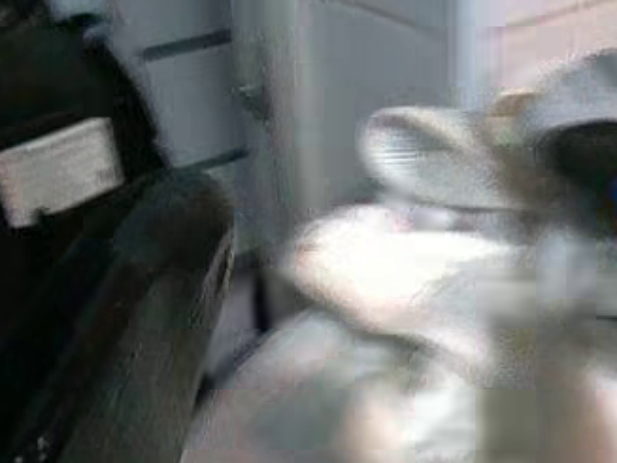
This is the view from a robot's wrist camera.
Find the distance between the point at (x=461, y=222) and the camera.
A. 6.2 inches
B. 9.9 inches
B. 9.9 inches
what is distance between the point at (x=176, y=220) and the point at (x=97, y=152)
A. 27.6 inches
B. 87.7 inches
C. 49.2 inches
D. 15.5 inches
D. 15.5 inches
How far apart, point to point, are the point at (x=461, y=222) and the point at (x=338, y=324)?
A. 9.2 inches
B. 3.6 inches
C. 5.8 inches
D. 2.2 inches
D. 2.2 inches
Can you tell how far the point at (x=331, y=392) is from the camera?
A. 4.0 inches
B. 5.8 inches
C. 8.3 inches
C. 8.3 inches
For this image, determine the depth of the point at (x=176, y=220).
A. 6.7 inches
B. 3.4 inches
B. 3.4 inches
